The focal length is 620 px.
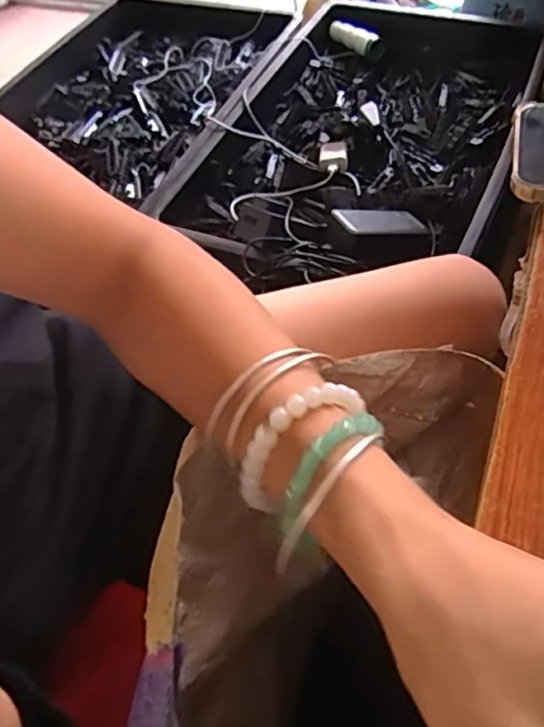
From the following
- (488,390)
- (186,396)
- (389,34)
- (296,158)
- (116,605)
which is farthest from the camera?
(389,34)

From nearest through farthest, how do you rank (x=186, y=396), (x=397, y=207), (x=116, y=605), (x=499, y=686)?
(x=499, y=686), (x=186, y=396), (x=116, y=605), (x=397, y=207)

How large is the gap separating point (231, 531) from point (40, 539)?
0.10 meters

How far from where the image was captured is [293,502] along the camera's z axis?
224mm

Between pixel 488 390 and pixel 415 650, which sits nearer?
pixel 415 650

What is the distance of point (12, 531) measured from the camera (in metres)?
0.36

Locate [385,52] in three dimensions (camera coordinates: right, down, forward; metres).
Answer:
(0.191, -0.530, 0.975)

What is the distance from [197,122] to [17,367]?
719 mm

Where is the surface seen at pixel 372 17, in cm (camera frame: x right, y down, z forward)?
(17.3, -60.7, 99.8)

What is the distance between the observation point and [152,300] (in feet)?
0.92

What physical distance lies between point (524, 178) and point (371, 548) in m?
0.24

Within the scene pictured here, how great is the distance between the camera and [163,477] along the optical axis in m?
0.42

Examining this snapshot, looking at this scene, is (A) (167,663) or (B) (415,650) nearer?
(B) (415,650)

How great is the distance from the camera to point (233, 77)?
3.328ft

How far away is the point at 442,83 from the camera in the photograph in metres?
0.92

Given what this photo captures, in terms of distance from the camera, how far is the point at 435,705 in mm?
168

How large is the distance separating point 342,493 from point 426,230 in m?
0.59

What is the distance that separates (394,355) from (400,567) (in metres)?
0.17

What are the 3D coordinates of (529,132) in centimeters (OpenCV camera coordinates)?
(16.0, -14.4, 35.2)

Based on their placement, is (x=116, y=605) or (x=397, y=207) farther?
(x=397, y=207)

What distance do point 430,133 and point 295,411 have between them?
2.521 ft

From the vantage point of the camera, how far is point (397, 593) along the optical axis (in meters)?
0.18

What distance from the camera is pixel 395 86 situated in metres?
0.94
